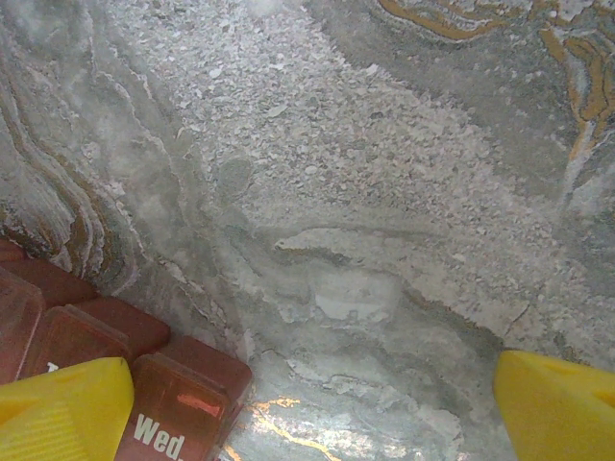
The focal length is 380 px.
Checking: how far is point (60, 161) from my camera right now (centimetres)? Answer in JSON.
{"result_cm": 12.4}
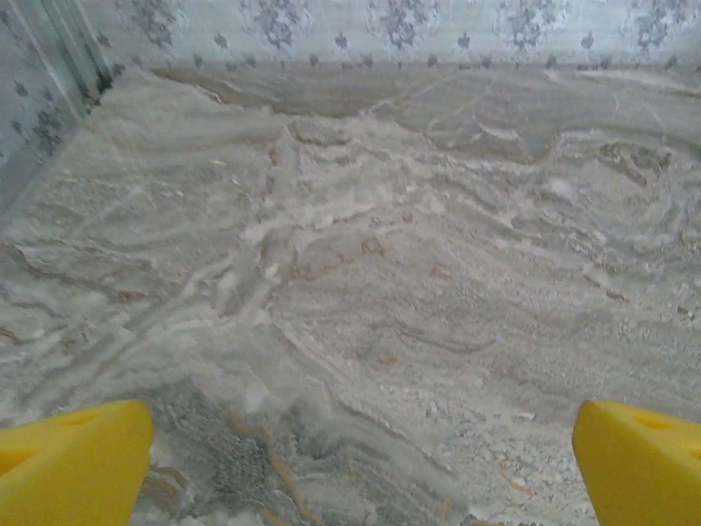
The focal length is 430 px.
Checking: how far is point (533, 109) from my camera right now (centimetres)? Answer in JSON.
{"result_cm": 35.6}
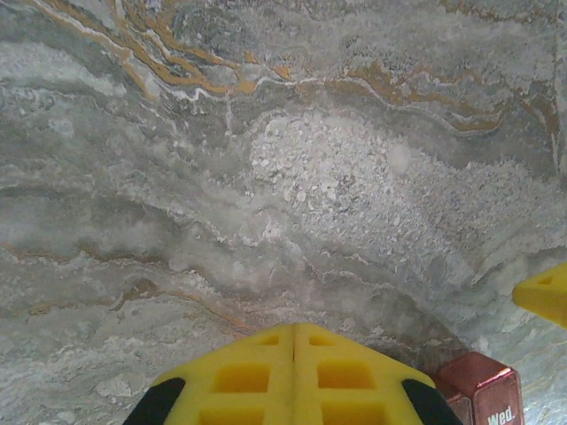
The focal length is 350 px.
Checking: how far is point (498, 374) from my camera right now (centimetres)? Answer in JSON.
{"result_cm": 15.2}
